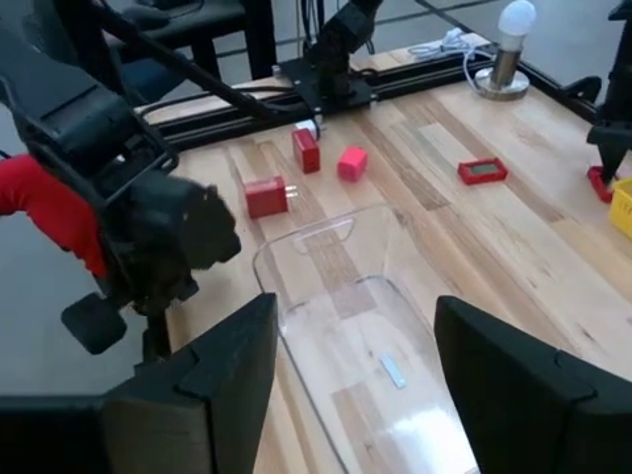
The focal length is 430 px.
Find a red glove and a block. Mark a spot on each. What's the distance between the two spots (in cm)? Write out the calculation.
Red glove: pixel (15, 186), depth ≈ 34.2 cm
Block: pixel (353, 158), depth ≈ 63.3 cm
Offset across the image ≈ 30.6 cm
Depth offset = 63.3 − 34.2 = 29.1 cm
Total distance = √(offset across the image² + depth offset²) = √(30.6² + 29.1²) = 42.2 cm
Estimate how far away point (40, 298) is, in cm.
164.7
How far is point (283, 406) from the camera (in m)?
0.418
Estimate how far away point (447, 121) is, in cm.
74.8
